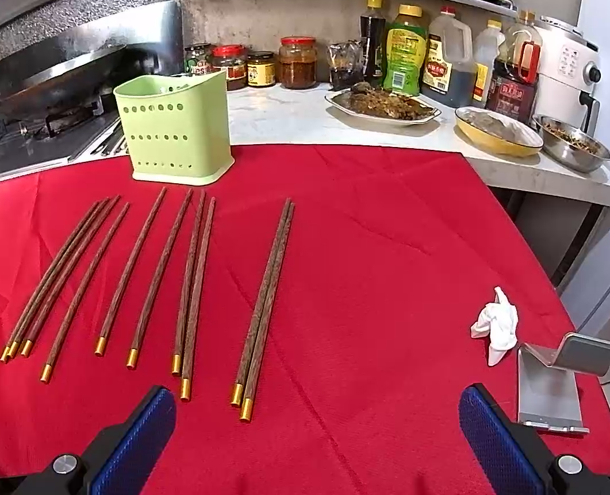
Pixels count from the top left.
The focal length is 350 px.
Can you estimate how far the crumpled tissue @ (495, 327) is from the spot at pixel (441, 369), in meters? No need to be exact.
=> 0.06 meters.
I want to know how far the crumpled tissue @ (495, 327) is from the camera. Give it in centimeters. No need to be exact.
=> 24 centimeters.
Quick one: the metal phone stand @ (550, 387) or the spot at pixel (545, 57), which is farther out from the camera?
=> The spot at pixel (545, 57).
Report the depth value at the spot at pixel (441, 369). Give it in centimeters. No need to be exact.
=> 24 centimeters.
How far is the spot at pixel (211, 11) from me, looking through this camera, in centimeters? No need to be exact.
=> 73 centimeters.
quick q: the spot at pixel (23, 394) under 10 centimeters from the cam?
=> No.
